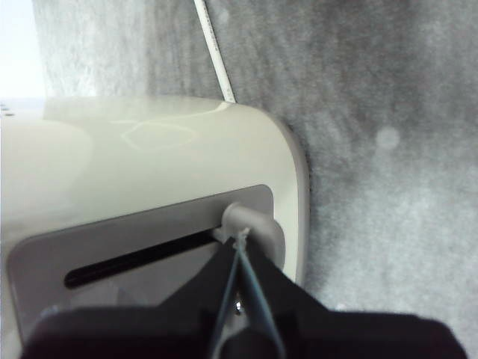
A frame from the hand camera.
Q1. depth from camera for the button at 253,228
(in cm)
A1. 13.3

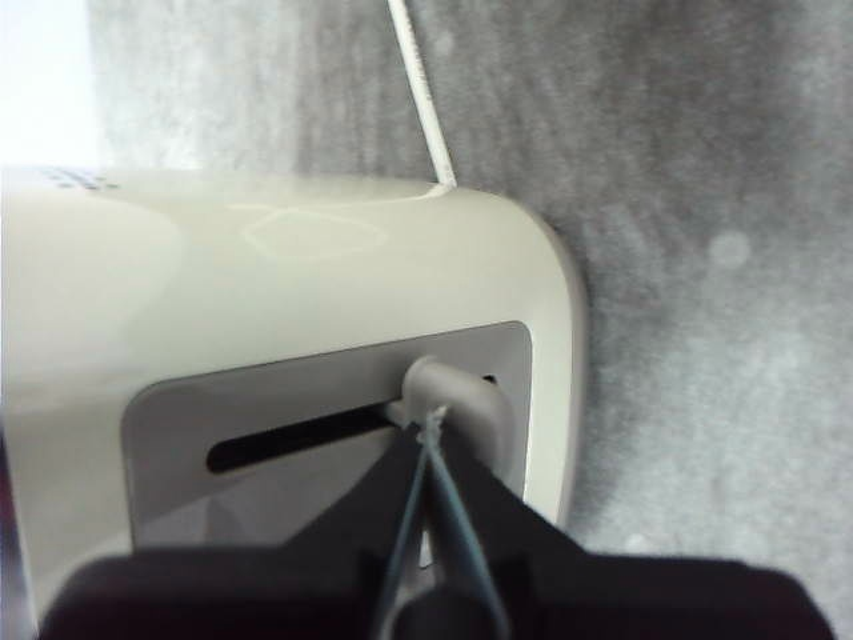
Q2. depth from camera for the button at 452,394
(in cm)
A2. 13.5

